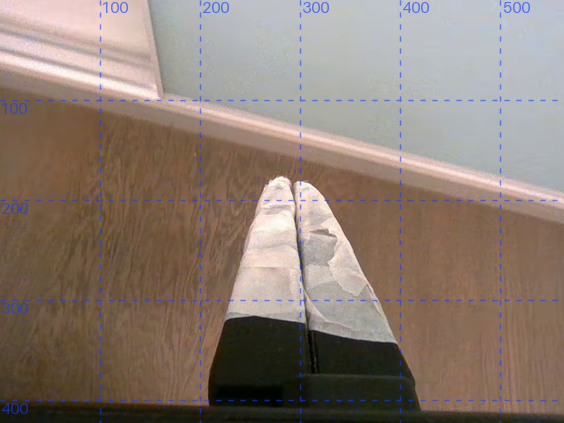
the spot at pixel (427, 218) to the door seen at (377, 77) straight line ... 39.1 centimeters
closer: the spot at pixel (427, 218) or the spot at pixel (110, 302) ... The spot at pixel (110, 302)
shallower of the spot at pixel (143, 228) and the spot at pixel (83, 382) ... The spot at pixel (83, 382)
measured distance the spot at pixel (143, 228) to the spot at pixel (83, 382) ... 28.4 centimeters
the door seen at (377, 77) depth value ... 57.1 centimeters
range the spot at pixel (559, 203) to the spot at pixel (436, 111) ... 44.6 centimeters
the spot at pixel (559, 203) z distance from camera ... 85.7 centimeters
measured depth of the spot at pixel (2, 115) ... 71.7 centimeters
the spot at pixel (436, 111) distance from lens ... 62.8 centimeters
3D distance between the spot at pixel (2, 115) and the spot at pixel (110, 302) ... 44.4 centimeters
